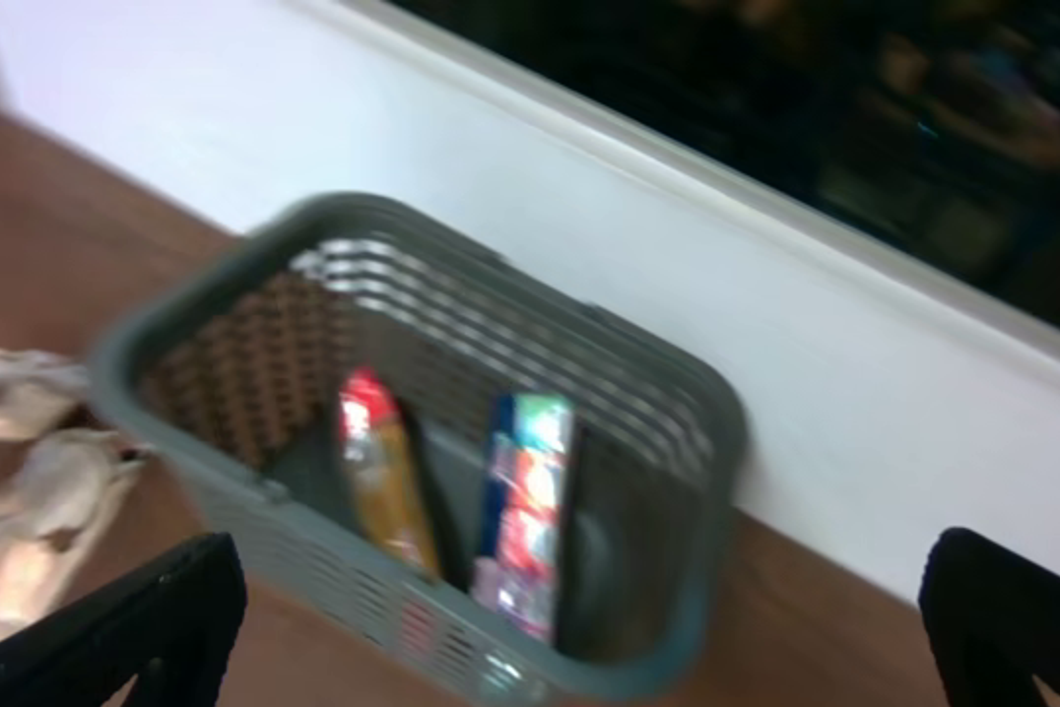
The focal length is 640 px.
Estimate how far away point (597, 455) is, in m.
0.664
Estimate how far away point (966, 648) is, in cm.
8.4
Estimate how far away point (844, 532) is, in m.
0.781
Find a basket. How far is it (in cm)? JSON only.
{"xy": [357, 286], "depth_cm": 61.1}
